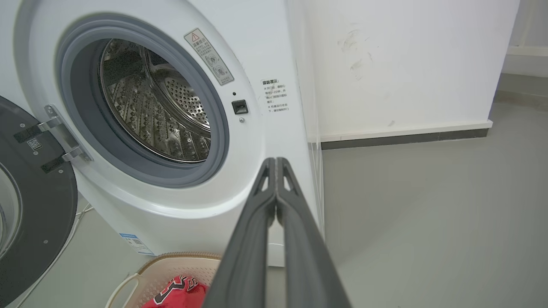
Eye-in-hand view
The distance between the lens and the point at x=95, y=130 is 448 mm.
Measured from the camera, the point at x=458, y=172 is 722 mm away.
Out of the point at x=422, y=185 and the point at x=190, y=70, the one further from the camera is the point at x=422, y=185.
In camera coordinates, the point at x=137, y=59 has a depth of 661 mm.
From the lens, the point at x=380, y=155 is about 895 mm away.
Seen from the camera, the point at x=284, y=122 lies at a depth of 317 mm.
